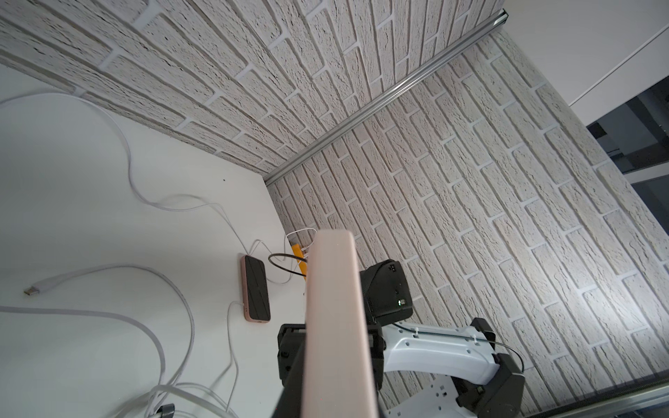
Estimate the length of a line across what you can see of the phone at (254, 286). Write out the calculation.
Physical size ≈ 14.3 cm
Opposite edges: (252, 257), (258, 321)
Apparent size = √((258 − 252)² + (321 − 257)²) = 64 px
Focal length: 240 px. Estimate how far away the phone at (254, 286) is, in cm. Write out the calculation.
Depth = focal length × physical size / apparent size = 240 × 14.3 / 64 = 53.6 cm
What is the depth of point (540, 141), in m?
0.675
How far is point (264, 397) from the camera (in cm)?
44.4
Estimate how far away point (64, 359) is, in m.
0.247
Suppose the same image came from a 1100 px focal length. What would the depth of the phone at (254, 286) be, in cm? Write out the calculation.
Depth = focal length × physical size / apparent size = 1100 × 14.3 / 64 = 245.8 cm
